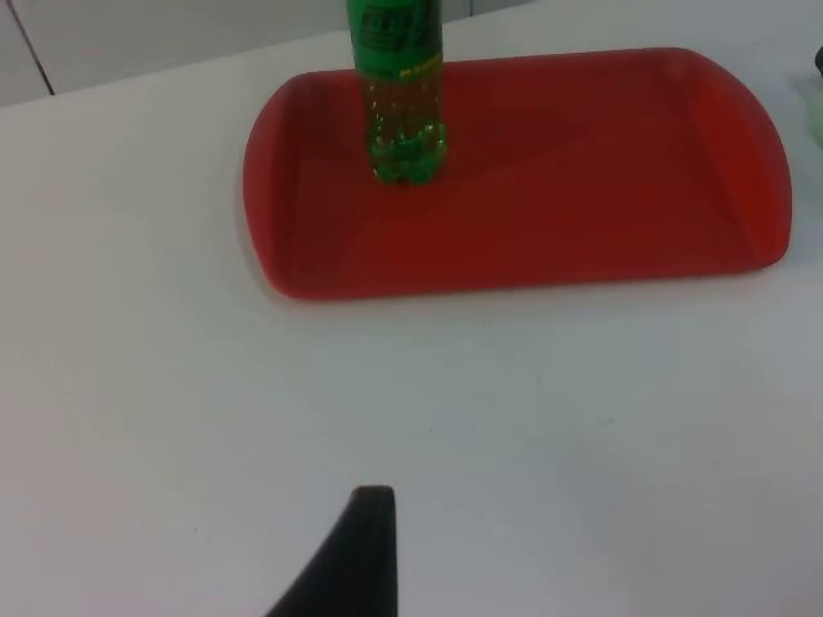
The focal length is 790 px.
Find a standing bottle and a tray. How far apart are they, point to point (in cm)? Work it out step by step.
Standing bottle: at (401, 90), depth ≈ 52.9 cm
Tray: at (617, 193), depth ≈ 57.2 cm
Difference across the image ≈ 16.7 cm
Depth difference = 57.2 − 52.9 = 4.3 cm
Total distance = √(difference across the image² + depth difference²) = √(16.7² + 4.3²) = 17.2 cm
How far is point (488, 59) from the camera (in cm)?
69.1
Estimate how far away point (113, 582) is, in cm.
40.6
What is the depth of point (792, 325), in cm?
49.4
